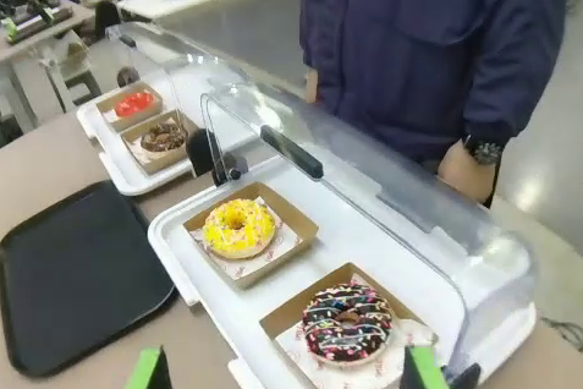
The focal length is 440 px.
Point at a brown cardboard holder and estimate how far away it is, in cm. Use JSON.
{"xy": [304, 228], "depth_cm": 56.9}
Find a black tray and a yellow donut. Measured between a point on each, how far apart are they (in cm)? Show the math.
Black tray: at (81, 277), depth: about 60.3 cm
Yellow donut: at (238, 229), depth: about 56.5 cm
Gap across the image: about 24.7 cm
Depth gap = 60.3 - 56.5 = 3.8 cm
Total distance = sqrt(gap across the image^2 + depth gap^2) = sqrt(24.7^2 + 3.8^2) = 25.0 cm
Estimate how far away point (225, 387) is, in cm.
44.5
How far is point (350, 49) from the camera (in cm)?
65.2
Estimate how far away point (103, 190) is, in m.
0.753
